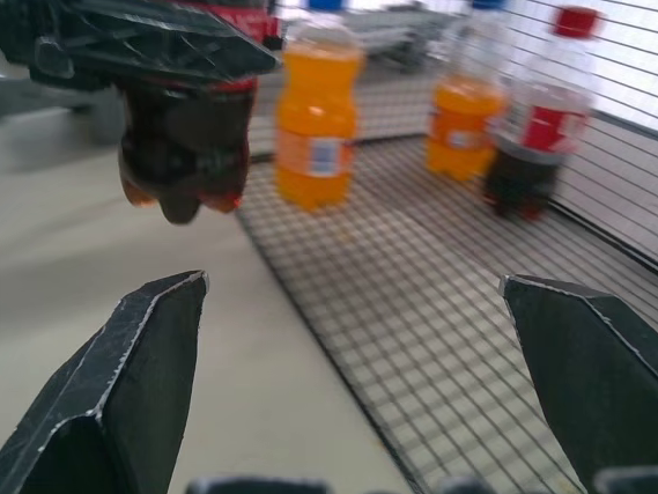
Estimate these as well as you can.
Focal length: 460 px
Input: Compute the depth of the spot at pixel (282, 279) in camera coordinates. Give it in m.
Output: 0.297 meters
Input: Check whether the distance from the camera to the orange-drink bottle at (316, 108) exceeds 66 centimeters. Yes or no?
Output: no
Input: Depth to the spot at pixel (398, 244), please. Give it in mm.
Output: 341 millimeters
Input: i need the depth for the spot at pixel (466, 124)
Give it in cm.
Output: 38.9 centimeters
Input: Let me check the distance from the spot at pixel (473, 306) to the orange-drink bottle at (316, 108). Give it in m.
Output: 0.170 meters
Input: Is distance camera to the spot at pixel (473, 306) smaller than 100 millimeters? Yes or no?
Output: no
